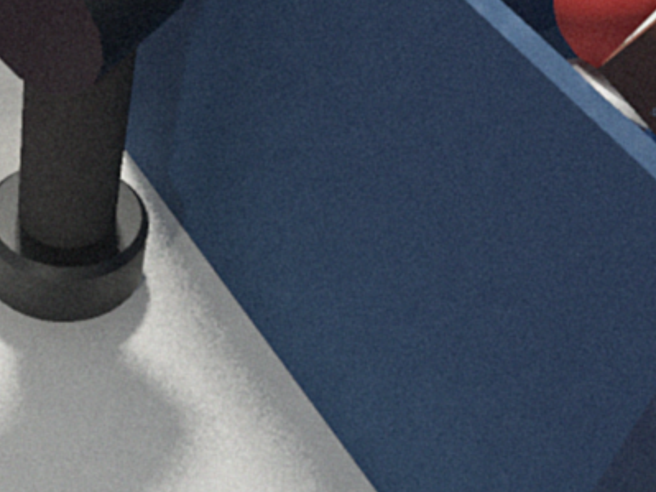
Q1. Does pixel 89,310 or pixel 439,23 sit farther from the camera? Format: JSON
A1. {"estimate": "pixel 89,310"}

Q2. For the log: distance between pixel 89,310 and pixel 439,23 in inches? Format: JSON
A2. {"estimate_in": 8.7}

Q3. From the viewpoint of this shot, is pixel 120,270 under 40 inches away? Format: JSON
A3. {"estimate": true}

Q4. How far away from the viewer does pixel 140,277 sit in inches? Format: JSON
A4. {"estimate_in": 21.6}

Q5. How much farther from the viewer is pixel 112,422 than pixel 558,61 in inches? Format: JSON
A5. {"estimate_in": 5.8}

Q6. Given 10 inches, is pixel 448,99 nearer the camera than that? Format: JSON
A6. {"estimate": false}

